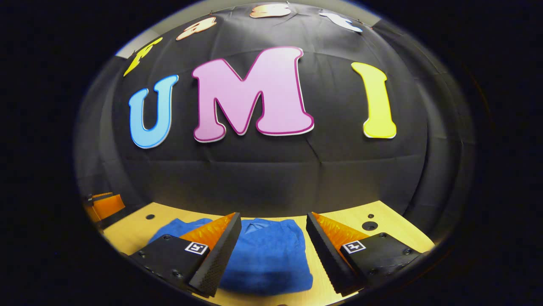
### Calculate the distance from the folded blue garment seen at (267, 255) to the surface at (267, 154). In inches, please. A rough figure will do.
about 12 in

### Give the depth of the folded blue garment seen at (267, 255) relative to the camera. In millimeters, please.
about 247 mm

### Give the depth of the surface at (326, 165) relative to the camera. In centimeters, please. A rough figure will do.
about 36 cm

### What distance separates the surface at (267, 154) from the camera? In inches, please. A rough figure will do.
about 14 in

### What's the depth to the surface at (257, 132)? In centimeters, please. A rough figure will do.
about 34 cm

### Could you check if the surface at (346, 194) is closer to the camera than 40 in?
yes

